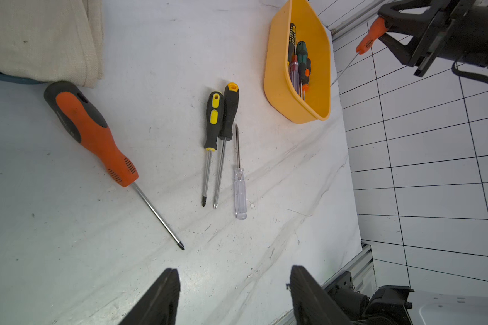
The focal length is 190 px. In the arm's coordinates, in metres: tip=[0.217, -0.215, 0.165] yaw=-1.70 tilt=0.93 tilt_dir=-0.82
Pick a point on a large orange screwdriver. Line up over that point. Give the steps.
Large orange screwdriver: at (377, 30)
Spot straight below the gripper: (228, 273)
Offset right in the image: about 0.258 m
Offset up in the image: about 0.274 m
Image right, in the arm's axes = (cos(yaw), sin(yaw)) = (cos(-1.70), sin(-1.70)) = (-0.129, -0.992)
Image up, in the arm's axes = (-sin(yaw), cos(yaw)) = (0.992, -0.129)
Move = offset right * image right + offset up * image up = 0.258 * (-0.129, -0.992) + 0.274 * (0.992, -0.129) = (0.239, -0.291) m
Target = tip + move = (0.217, -0.215) + (0.239, -0.291) = (0.456, -0.506) m
Distance to move = sqrt(0.239^2 + (-0.291)^2) = 0.377 m
Lined up already (within 0.02 m)? 0.377 >= 0.02, so no
